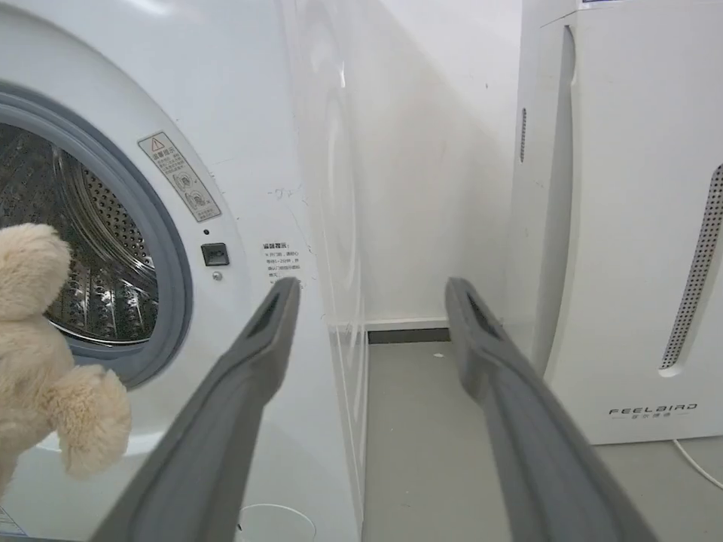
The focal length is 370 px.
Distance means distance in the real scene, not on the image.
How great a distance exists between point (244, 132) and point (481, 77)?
0.616m

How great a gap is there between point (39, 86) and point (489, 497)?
30.43 inches

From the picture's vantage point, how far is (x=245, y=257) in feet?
1.087

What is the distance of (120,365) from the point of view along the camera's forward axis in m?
0.423

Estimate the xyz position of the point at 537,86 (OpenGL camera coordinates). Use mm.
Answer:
(243, 254, -500)

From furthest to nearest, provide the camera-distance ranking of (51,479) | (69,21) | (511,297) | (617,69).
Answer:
(511,297) > (51,479) > (617,69) > (69,21)

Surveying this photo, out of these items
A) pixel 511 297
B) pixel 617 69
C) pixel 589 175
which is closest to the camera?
pixel 617 69

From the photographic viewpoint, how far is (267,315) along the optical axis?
0.330 ft

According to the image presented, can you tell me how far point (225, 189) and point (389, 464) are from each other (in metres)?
0.586

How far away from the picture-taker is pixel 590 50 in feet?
1.266

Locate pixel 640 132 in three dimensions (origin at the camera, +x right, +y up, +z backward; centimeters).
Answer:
(32.1, 15.9, -41.1)

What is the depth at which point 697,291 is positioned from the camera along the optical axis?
0.498m

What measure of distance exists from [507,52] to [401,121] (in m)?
0.239

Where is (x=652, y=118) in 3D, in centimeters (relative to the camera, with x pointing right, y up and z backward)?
(33.0, 17.3, -40.4)

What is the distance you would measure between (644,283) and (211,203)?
1.788ft

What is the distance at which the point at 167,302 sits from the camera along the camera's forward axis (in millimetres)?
376

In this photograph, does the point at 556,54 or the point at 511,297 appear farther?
the point at 511,297

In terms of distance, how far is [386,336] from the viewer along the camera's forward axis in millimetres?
1013

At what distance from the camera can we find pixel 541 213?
1.721 feet

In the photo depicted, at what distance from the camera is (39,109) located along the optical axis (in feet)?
0.995

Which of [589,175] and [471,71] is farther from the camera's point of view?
[471,71]

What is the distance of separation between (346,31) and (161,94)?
1.831 feet

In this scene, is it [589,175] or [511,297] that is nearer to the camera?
[589,175]
